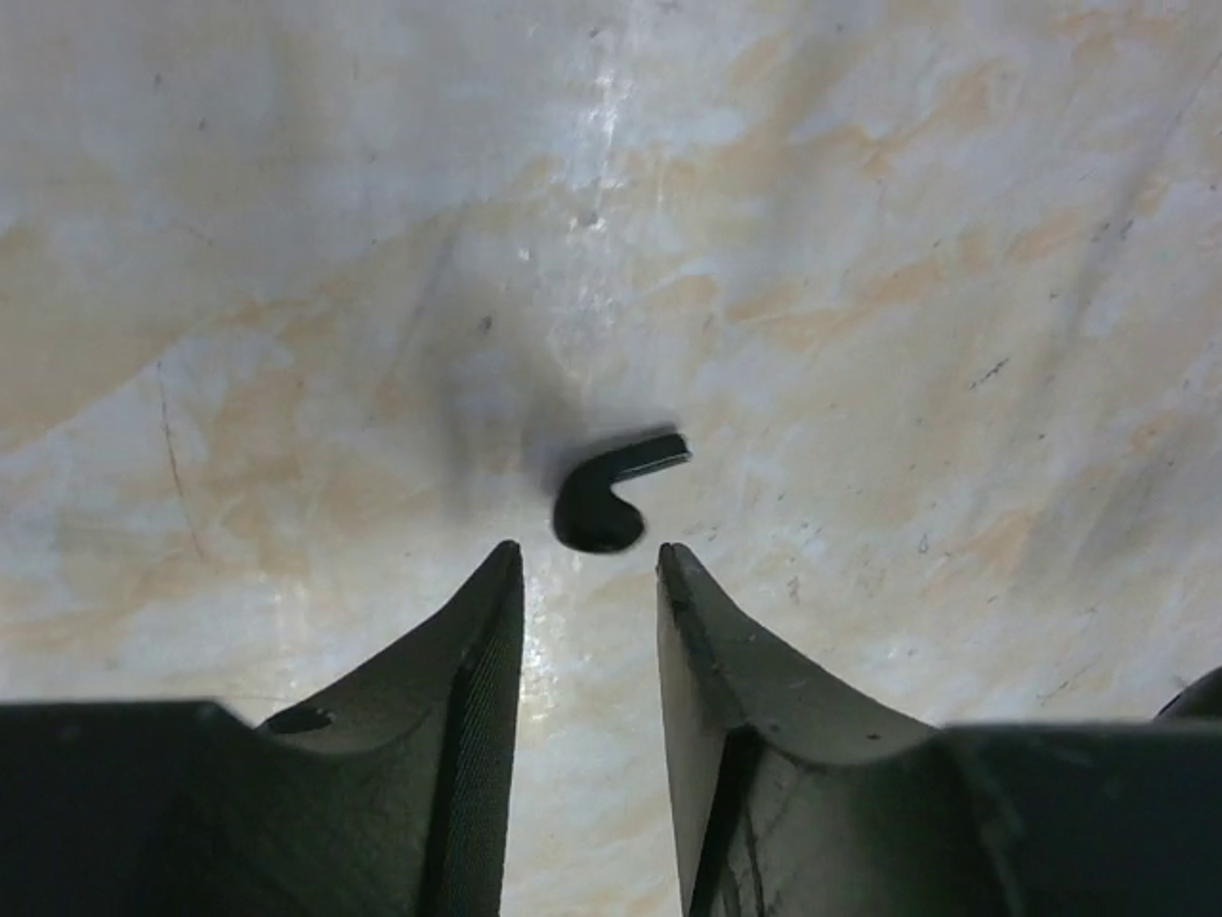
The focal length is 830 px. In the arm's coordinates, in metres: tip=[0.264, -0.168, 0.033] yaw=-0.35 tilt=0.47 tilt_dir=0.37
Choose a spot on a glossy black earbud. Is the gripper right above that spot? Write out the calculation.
Glossy black earbud: at (598, 524)
Where the gripper would land: (558, 508)
Error right in the image ≈ 0.008 m
Error up in the image ≈ -0.005 m
Image right, in the arm's axes = (cos(yaw), sin(yaw)) = (cos(-0.35), sin(-0.35)) = (0.939, -0.343)
Image up, in the arm's axes = (-sin(yaw), cos(yaw)) = (0.343, 0.939)
Move = error right × image right + error up × image up = 0.008 × (0.939, -0.343) + (-0.005) × (0.343, 0.939) = (0.006, -0.007) m
Target = tip + move = (0.264, -0.168) + (0.006, -0.007) = (0.270, -0.175) m
Length of the move = √(0.006² + (-0.007)²) = 0.009 m
Lined up (within 0.02 m)? 0.009 < 0.02, so yes
